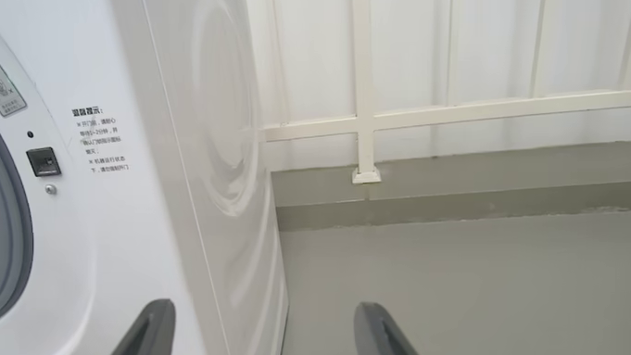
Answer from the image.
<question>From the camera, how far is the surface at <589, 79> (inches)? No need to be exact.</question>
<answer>It's about 45 inches away.</answer>
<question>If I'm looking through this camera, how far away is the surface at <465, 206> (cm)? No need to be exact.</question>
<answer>I'd estimate 109 centimeters.</answer>
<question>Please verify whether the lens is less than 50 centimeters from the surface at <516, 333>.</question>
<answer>No.</answer>
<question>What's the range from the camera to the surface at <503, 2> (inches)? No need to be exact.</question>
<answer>43 inches or so.</answer>
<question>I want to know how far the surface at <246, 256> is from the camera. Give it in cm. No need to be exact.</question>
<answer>About 54 centimeters.</answer>
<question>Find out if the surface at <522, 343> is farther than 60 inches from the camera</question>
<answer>No.</answer>
